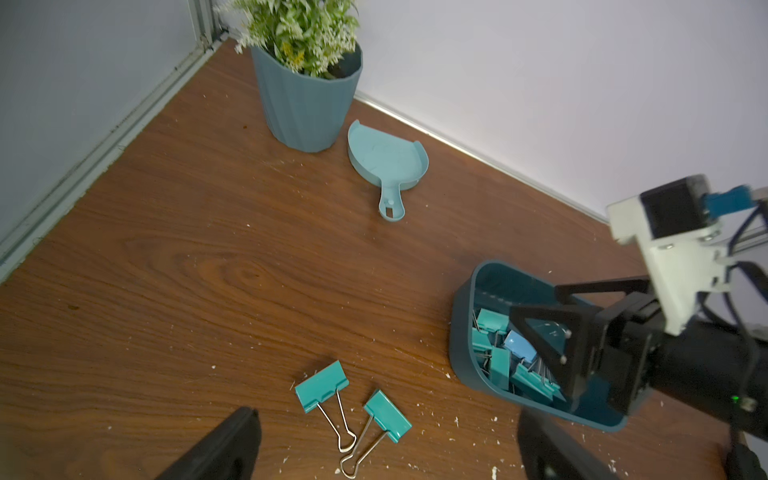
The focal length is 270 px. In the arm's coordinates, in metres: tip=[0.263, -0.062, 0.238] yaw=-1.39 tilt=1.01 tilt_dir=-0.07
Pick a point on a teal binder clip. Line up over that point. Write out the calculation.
Teal binder clip: pixel (329, 381)
Going straight down, the gripper lands at: (306, 411)
Error right in the image ≈ 0.020 m
Error up in the image ≈ 0.026 m
Image right, in the arm's axes = (cos(yaw), sin(yaw)) = (cos(-1.39), sin(-1.39)) = (0.180, -0.984)
Image up, in the arm's axes = (-sin(yaw), cos(yaw)) = (0.984, 0.180)
Move = error right · image right + error up · image up = 0.020 · (0.180, -0.984) + 0.026 · (0.984, 0.180) = (0.029, -0.015) m
Goal = tip + move = (0.263, -0.062) + (0.029, -0.015) = (0.292, -0.077) m
Length of the move = √(0.029² + (-0.015)²) = 0.033 m
Lined up already (within 0.02 m)? 0.033 ≥ 0.02, so no
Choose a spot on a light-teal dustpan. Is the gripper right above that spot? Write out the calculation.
Light-teal dustpan: pixel (390, 161)
Going straight down, the gripper lands at: (306, 411)
Error right in the image ≈ 0.095 m
Error up in the image ≈ 0.357 m
Image right, in the arm's axes = (cos(yaw), sin(yaw)) = (cos(-1.39), sin(-1.39)) = (0.180, -0.984)
Image up, in the arm's axes = (-sin(yaw), cos(yaw)) = (0.984, 0.180)
Move = error right · image right + error up · image up = 0.095 · (0.180, -0.984) + 0.357 · (0.984, 0.180) = (0.368, -0.029) m
Goal = tip + move = (0.263, -0.062) + (0.368, -0.029) = (0.631, -0.091) m
Length of the move = √(0.368² + (-0.029)²) = 0.369 m
Lined up (within 0.02 m)? 0.369 ≥ 0.02, so no
